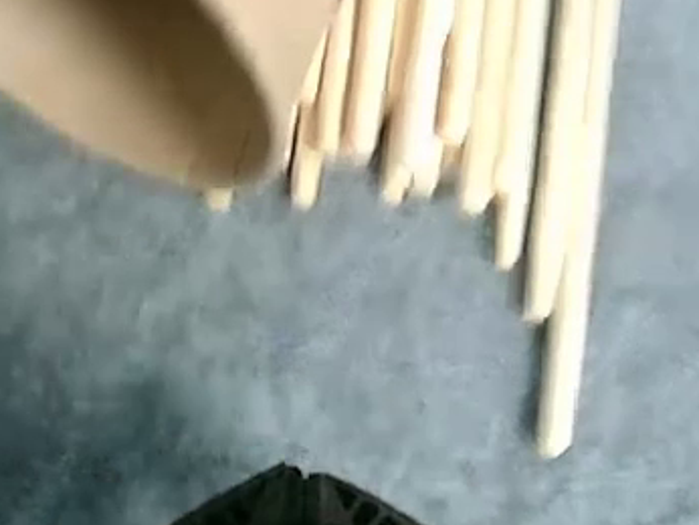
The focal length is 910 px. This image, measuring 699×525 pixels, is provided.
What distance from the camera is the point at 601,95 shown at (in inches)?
6.86

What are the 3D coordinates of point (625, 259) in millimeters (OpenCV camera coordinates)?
(52, -1, 170)

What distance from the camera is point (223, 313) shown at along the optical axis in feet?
0.50

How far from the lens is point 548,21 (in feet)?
0.58

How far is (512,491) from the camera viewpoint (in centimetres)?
15.3

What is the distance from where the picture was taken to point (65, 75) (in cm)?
15.5

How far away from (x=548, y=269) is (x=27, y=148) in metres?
0.09

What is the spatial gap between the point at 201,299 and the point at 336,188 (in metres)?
0.03

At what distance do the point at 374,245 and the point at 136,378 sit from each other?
47 millimetres

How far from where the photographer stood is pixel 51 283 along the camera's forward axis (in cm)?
15.0

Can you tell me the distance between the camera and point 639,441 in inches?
6.29

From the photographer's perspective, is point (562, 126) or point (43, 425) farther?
point (562, 126)

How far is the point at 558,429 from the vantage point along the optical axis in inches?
6.06

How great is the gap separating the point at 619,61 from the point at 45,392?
124mm

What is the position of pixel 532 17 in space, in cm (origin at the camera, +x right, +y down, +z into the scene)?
(3.4, -4.6, 17.3)

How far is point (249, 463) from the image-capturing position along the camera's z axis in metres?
0.15

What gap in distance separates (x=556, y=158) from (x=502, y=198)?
0.01 metres

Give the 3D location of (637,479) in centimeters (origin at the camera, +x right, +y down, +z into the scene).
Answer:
(5.1, 3.8, 15.8)

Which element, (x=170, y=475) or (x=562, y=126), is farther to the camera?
(x=562, y=126)

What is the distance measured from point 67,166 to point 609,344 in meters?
0.10
